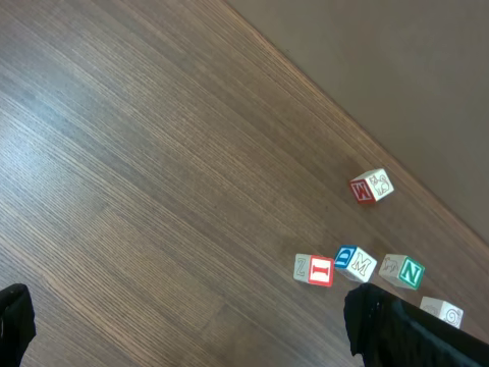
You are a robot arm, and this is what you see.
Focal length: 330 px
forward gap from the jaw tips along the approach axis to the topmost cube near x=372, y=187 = 27.5 centimeters.
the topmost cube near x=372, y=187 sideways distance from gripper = 20.6 centimeters to the right.
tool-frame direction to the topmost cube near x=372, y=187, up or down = Down.
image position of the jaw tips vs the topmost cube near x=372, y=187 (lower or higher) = Lower.
